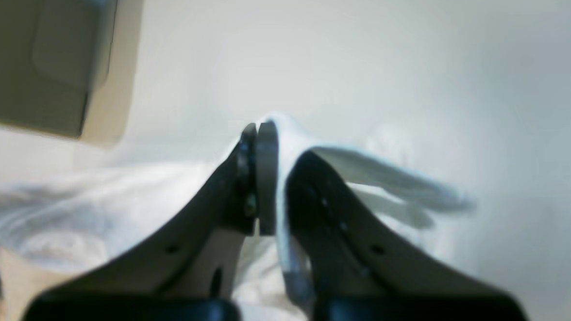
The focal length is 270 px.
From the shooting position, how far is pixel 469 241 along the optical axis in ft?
0.788

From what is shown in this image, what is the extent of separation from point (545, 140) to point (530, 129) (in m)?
0.015

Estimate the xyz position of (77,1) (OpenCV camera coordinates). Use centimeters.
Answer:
(-40.7, -31.3, 51.7)

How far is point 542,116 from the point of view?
22.8cm

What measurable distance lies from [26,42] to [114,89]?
0.146 metres

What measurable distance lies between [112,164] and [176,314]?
0.534 metres

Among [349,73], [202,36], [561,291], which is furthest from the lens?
[202,36]

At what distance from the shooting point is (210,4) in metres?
0.440

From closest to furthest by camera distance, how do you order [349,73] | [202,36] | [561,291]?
[561,291]
[349,73]
[202,36]

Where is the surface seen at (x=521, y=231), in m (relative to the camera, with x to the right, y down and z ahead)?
(0.205, 0.061, 0.226)

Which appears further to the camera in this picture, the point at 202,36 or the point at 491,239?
the point at 202,36

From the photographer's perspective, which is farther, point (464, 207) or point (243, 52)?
point (243, 52)

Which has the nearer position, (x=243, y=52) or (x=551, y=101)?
(x=551, y=101)

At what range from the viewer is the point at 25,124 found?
46.3 cm

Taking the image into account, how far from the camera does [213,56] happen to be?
1.365ft

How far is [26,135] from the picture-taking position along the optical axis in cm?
63.7

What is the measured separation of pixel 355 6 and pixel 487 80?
0.571 feet

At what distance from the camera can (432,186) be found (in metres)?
0.252

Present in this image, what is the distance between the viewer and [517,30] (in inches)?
9.54

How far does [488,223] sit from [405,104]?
13.7cm

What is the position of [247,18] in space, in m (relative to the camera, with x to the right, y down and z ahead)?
(-0.057, -0.215, 0.398)

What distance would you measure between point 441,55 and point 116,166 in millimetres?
520

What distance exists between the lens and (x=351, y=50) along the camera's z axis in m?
0.319
